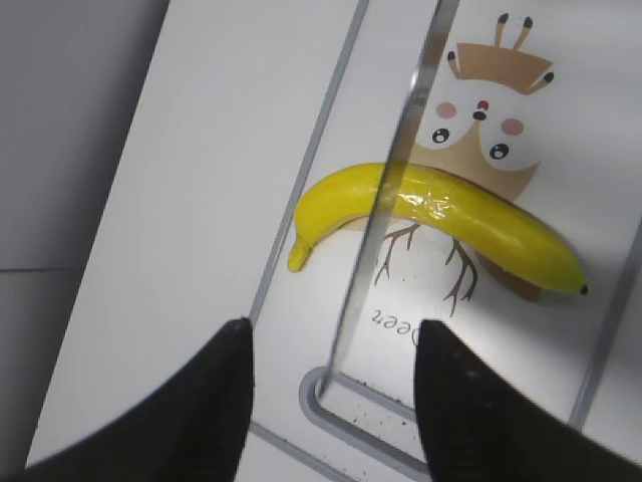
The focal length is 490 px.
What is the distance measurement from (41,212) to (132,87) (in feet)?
0.439

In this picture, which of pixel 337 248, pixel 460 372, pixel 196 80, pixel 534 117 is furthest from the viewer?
pixel 196 80

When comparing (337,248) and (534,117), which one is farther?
(337,248)

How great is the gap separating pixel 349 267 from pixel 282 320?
0.064m

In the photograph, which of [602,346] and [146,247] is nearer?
[602,346]

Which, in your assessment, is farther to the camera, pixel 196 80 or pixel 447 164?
pixel 196 80

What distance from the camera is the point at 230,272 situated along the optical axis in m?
0.381

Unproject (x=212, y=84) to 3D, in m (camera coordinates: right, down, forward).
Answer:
(-0.089, -0.113, 0.402)

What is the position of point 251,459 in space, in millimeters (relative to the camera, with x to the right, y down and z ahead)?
(-51, 171, 361)

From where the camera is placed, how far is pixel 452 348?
0.101 meters

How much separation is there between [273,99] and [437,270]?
17.9 cm

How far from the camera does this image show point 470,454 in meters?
0.081

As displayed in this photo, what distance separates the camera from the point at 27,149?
1.248 ft

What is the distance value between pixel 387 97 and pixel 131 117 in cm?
24.9

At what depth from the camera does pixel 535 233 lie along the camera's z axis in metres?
0.278

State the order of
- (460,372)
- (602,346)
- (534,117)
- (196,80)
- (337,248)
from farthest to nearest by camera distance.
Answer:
1. (196,80)
2. (337,248)
3. (534,117)
4. (602,346)
5. (460,372)

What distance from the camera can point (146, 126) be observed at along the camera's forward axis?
1.383 ft

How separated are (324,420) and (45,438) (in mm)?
263

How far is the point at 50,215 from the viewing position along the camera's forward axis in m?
0.416

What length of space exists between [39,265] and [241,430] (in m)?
0.385

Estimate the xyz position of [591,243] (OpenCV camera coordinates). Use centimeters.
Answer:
(15.9, 1.1, 29.3)

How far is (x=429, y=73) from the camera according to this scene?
33.6cm

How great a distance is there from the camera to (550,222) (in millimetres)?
301
